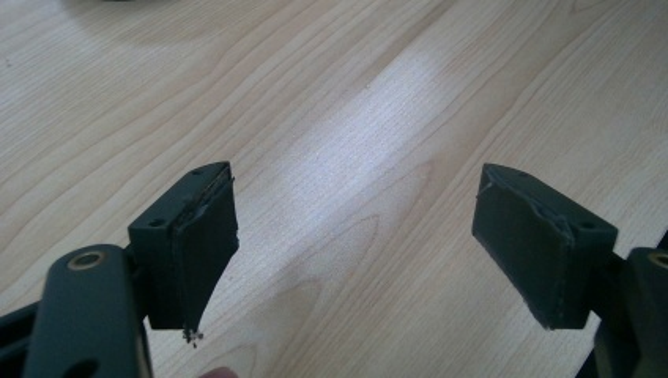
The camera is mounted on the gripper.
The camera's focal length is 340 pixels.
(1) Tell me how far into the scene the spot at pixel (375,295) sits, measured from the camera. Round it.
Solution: Roughly 15 cm.
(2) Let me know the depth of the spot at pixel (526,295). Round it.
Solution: 9 cm or so.
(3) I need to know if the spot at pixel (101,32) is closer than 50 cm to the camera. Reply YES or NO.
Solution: YES
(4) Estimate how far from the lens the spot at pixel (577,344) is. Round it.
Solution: It's about 14 cm away.
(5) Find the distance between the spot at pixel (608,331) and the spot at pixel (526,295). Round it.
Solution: Approximately 2 cm.
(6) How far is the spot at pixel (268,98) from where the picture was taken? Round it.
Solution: 18 cm or so.
